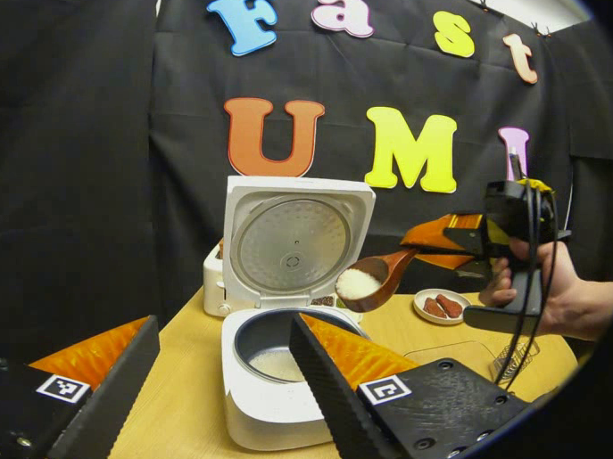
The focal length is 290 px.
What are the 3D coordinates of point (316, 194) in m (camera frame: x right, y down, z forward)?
(0.015, -0.055, 0.400)

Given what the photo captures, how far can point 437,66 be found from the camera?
0.756 metres

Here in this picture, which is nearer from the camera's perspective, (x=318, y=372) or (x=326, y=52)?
(x=318, y=372)

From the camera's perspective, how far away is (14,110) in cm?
31.6

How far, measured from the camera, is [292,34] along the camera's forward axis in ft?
2.386

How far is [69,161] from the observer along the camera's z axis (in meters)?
0.505

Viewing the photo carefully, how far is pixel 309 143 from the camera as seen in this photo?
2.750 ft

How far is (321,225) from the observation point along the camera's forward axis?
17.12 inches

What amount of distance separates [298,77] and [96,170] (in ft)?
2.270

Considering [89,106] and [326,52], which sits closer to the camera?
[89,106]

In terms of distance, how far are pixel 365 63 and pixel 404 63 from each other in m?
0.143

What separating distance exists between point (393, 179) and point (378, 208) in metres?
0.112

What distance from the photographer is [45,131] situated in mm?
417

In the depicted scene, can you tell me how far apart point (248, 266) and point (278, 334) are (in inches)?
6.59

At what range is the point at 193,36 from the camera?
686 mm

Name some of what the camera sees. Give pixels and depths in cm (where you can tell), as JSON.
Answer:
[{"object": "wire holder", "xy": [515, 358]}, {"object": "wooden spoon", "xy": [372, 283]}, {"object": "white rice cooker", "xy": [264, 398], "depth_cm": 23.9}]

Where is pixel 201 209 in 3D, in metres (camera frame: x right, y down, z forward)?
(-0.330, -0.071, 0.848)

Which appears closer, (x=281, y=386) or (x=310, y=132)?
(x=281, y=386)
